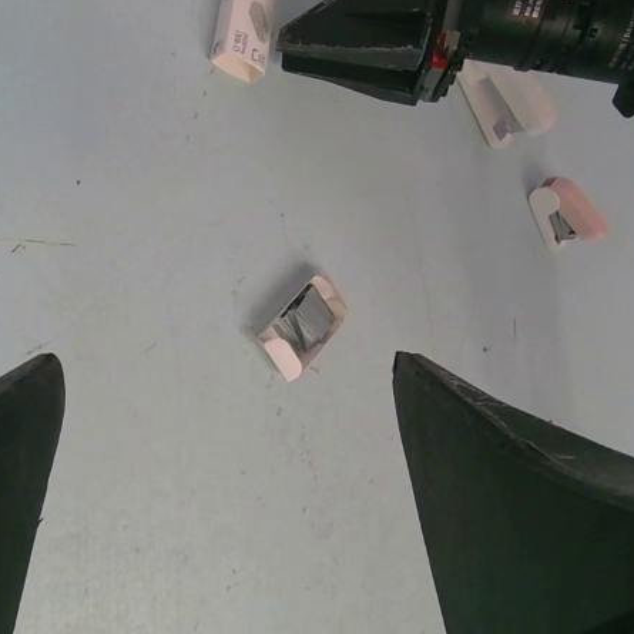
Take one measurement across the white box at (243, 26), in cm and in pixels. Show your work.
Physical size ≈ 3.3 cm
Edges: (218, 22), (273, 32)
Size in the image = √((273 - 218)² + (32 - 22)²) = 56 px
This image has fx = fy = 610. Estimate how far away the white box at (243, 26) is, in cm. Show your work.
Distance from the camera = focal length × physical size / size in the image = 610 × 3.3 / 56 = 35.9 cm
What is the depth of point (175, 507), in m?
0.32
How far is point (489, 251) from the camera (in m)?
0.50
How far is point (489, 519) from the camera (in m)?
0.09
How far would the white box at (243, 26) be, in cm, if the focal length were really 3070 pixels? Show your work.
Distance from the camera = focal length × physical size / size in the image = 3070 × 3.3 / 56 = 180.9 cm
